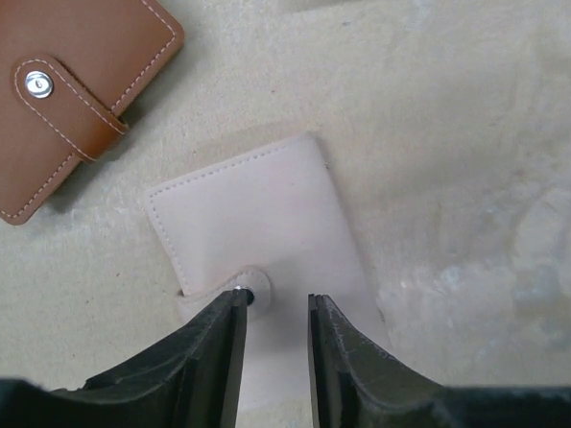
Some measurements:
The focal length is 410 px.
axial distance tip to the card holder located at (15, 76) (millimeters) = 63
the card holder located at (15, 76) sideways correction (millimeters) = left by 96
